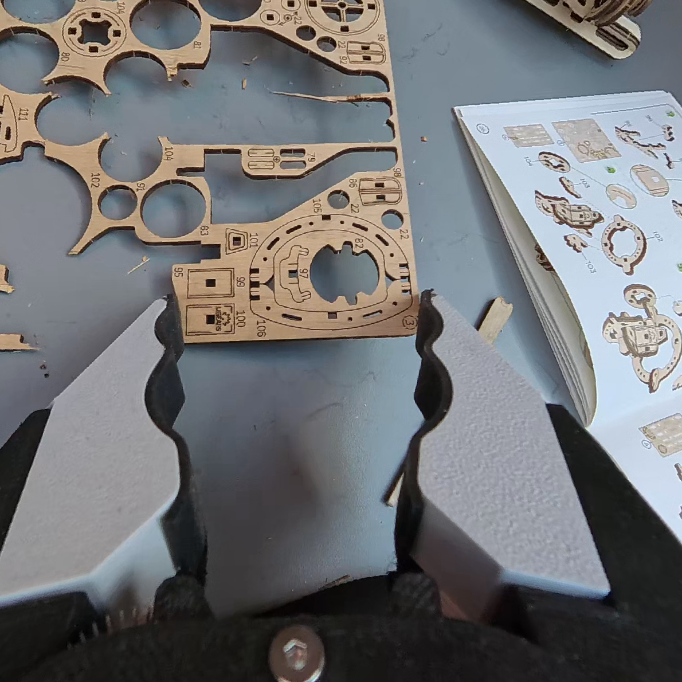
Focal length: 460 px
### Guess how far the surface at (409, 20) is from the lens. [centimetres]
Roughly 22.7 cm from the viewpoint.

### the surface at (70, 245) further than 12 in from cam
nope

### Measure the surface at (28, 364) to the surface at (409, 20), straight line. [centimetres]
Looks like 22.8 cm.

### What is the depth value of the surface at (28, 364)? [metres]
That's 0.136 m.

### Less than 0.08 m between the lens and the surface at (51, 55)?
nope

